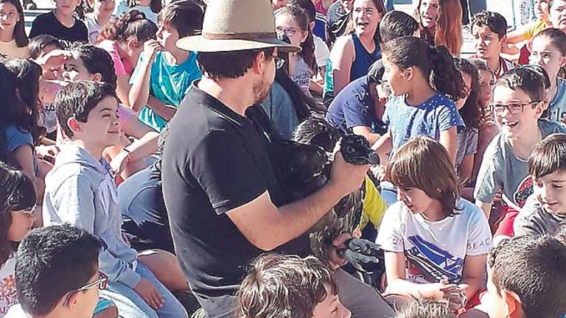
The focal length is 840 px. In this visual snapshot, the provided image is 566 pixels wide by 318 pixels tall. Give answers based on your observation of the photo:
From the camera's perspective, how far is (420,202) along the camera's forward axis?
10.9 feet

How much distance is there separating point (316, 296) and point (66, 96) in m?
1.78

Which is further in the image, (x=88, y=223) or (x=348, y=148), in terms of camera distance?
(x=88, y=223)

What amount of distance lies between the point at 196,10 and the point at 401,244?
2402 millimetres

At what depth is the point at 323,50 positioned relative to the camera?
7.29 meters

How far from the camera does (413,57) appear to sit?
418 centimetres

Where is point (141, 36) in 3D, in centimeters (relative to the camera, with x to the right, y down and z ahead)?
(-103, -90, 611)

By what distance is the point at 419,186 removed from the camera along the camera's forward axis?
10.8 ft

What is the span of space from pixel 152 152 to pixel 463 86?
1.79 m

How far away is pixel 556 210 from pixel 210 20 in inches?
66.2

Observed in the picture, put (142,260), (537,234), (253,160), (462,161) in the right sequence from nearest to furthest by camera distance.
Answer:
(253,160)
(537,234)
(142,260)
(462,161)

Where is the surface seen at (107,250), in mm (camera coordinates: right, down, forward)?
(-713, 374, 3402)

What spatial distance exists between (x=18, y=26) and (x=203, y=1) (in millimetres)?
1452

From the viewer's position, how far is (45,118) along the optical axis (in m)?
5.10

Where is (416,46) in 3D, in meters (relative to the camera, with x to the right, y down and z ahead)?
(0.67, -0.57, 4.20)

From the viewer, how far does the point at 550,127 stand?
4227mm

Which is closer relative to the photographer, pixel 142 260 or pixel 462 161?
pixel 142 260

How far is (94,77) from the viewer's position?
15.9 feet

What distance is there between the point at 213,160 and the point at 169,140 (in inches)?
8.6

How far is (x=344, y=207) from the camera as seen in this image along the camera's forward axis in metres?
2.85

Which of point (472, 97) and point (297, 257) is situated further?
point (472, 97)

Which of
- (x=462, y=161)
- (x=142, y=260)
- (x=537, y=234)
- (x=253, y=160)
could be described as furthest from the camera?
(x=462, y=161)

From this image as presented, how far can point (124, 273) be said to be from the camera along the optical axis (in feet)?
11.3
